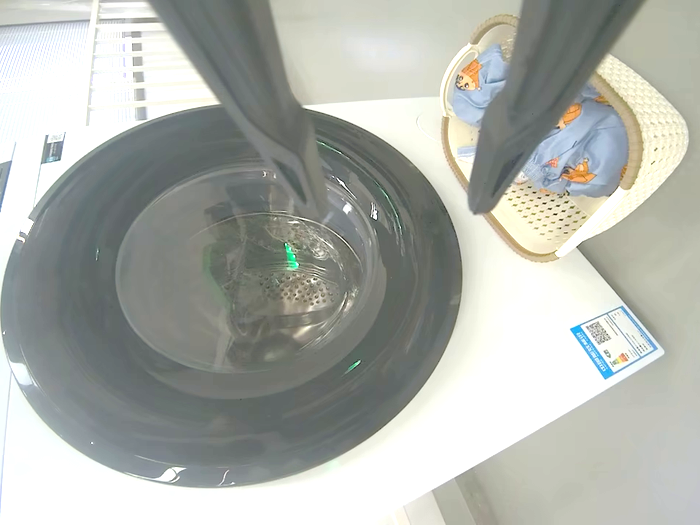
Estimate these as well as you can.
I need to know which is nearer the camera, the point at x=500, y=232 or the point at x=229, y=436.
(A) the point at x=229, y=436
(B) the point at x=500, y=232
A
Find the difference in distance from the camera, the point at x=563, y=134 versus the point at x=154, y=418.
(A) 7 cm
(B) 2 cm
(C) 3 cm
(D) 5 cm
A
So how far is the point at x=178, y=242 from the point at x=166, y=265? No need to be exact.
4 cm
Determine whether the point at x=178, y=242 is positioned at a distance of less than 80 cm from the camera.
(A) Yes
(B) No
A
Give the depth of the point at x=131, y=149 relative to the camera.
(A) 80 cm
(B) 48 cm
B
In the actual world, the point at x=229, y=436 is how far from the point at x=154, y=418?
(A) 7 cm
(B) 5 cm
A
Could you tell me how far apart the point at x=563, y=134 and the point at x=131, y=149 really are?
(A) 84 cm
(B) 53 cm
B
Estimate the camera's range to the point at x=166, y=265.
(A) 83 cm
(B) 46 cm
B
